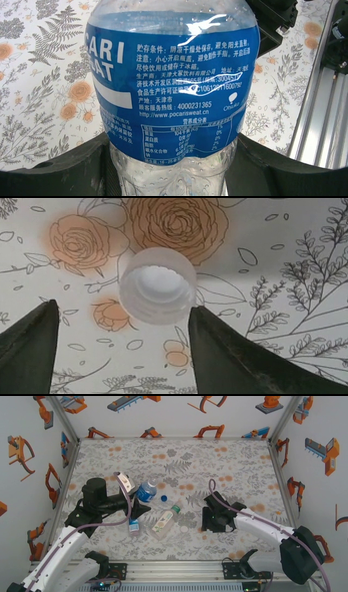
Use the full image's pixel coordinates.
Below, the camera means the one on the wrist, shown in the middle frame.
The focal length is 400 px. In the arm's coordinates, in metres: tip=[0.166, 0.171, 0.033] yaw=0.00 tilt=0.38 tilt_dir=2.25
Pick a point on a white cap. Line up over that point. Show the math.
White cap: pixel (157, 285)
Where the gripper would land: (130, 293)
Offset right in the image: about 0.011 m
Offset up in the image: about 0.004 m
Image right, in the arm's axes = (cos(yaw), sin(yaw)) = (cos(0.00), sin(0.00)) = (1.000, 0.000)
Image up, in the arm's axes = (-sin(yaw), cos(yaw)) = (0.000, 1.000)
Move = offset right * image right + offset up * image up = 0.011 * (1.000, 0.000) + 0.004 * (0.000, 1.000) = (0.011, 0.004) m
Goal = tip + move = (0.166, 0.171) + (0.011, 0.004) = (0.177, 0.175) m
Distance to move = sqrt(0.011^2 + 0.004^2) = 0.012 m
Already lined up (within 0.02 m)? 0.012 < 0.02, so yes
